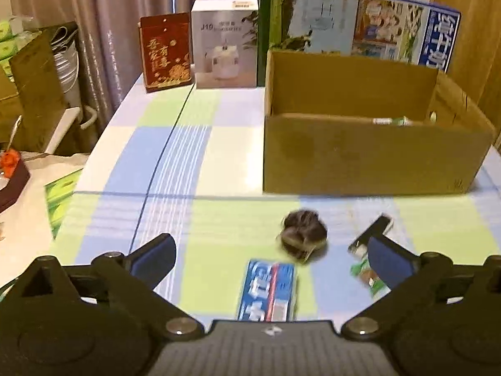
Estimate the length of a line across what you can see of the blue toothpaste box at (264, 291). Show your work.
True size ≈ 5.1 cm
Opposite edges: (242, 289), (294, 295)
Apparent size = sqrt((294 - 242)^2 + (295 - 289)^2) = 52 px
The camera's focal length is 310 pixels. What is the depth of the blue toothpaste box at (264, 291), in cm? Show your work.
Distance = focal length * true size / apparent size = 310 * 5.1 / 52 = 30.4 cm
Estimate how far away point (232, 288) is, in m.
0.32
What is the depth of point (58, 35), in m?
1.11
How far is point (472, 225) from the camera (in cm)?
39.4
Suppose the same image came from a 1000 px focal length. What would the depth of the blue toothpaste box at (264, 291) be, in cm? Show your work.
Distance = focal length * true size / apparent size = 1000 * 5.1 / 52 = 98.1 cm
